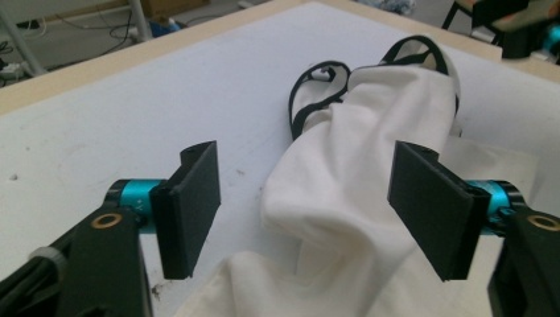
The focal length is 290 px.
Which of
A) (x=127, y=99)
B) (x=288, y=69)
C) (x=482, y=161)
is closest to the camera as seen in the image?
(x=482, y=161)

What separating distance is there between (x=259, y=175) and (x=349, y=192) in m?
0.08

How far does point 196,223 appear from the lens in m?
0.09

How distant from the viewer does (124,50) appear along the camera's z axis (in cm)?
40.5

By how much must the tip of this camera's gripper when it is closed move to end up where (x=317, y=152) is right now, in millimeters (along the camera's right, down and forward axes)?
(17, -12, 93)

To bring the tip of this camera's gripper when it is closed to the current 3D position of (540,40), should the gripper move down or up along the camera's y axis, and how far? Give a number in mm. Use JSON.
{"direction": "up", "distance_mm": 84}

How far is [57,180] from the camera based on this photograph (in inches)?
8.81

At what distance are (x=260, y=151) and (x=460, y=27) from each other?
2531 millimetres

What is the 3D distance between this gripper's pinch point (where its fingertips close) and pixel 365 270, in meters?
0.09

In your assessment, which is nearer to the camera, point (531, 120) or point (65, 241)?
point (65, 241)

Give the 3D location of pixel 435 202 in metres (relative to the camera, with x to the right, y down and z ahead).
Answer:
(0.046, 0.013, 0.085)

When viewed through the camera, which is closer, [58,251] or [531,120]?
[58,251]

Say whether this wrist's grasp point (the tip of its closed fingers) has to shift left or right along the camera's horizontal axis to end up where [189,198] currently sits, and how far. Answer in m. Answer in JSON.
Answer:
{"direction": "left", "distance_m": 0.035}

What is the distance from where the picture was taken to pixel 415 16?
237.0 centimetres

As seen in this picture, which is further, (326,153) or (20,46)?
(20,46)

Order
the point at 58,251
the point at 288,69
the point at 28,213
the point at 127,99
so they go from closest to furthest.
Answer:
the point at 58,251, the point at 28,213, the point at 127,99, the point at 288,69

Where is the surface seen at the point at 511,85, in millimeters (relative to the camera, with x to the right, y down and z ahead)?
(298, -94, 366)

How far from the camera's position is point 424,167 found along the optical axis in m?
0.09

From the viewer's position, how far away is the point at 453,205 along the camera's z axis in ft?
0.25

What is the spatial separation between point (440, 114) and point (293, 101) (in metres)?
0.14

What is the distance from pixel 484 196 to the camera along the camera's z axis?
72mm

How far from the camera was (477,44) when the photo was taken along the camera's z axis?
1.523 ft

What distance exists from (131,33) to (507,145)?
201.6 centimetres

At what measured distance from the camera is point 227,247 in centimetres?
19.3

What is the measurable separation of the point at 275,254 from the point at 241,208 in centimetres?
4.4

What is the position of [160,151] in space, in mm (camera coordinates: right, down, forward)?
(-105, -6, 251)

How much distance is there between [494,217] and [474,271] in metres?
0.15
